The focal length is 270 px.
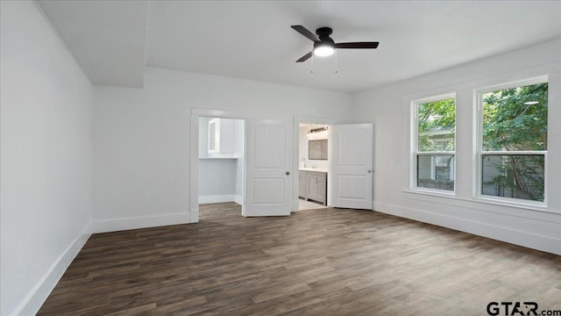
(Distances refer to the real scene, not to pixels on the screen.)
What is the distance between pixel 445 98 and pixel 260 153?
3556 mm

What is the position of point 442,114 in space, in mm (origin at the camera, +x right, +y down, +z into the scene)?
(2936, -788, 4922)

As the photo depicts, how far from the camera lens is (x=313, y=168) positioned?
818cm

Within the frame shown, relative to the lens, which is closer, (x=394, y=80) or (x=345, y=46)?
(x=345, y=46)

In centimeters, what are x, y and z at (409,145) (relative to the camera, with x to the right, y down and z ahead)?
(255, -25, 535)

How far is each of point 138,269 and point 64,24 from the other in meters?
2.48

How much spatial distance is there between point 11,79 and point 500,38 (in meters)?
4.98

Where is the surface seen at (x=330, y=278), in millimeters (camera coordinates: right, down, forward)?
(499, 1193, 2684)

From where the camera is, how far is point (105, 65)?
3480 mm

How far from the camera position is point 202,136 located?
23.8ft

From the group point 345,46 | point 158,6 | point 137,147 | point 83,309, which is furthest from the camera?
point 137,147

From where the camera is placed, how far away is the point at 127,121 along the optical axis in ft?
14.7

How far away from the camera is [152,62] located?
14.4 feet

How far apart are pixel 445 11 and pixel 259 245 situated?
3491mm

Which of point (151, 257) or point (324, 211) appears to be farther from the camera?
point (324, 211)

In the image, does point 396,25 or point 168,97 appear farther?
point 168,97

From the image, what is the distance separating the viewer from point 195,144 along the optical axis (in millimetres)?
4934

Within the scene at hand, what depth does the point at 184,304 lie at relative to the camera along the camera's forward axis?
2223mm

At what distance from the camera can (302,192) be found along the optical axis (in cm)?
772

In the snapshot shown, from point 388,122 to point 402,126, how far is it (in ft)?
1.22

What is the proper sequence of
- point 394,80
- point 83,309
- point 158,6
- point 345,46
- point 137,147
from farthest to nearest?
point 394,80, point 137,147, point 345,46, point 158,6, point 83,309

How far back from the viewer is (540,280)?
2.69 meters

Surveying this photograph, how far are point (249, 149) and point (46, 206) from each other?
11.2 ft
